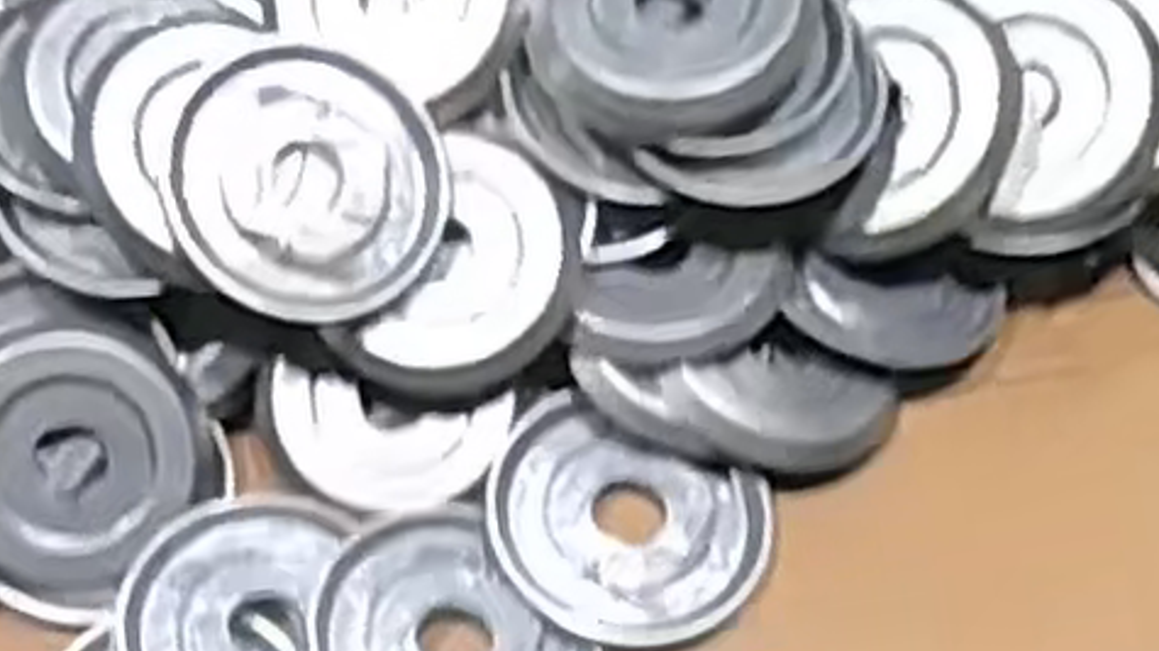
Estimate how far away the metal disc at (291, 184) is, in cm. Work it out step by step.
Edges: (308, 44), (308, 330)
True size ≈ 8.6 cm
Size in pixels = 330 - 44 = 286 px
Focal length ≈ 1770 px
Distance from the camera = focal length · true size / size in pixels = 1770 · 8.6 / 286 = 53.2 cm
